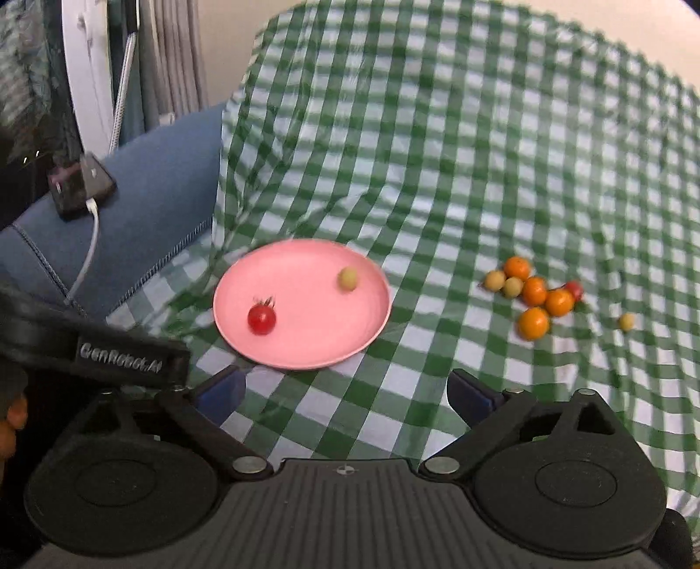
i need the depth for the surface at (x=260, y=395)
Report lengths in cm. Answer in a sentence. The surface at (x=260, y=395) has a depth from the camera of 29.5 centimeters.
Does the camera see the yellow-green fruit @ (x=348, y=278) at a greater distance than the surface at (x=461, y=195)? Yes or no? no
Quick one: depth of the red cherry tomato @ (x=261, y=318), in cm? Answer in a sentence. Looking through the camera, the red cherry tomato @ (x=261, y=318) is about 33.4 centimeters away.
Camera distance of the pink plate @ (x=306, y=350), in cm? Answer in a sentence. Along the camera's viewing axis, the pink plate @ (x=306, y=350) is 33.2 centimeters out.
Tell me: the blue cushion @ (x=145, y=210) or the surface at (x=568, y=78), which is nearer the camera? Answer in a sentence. The nearer to the camera, of the blue cushion @ (x=145, y=210) and the surface at (x=568, y=78), is the blue cushion @ (x=145, y=210).
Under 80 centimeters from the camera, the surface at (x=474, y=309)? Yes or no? yes
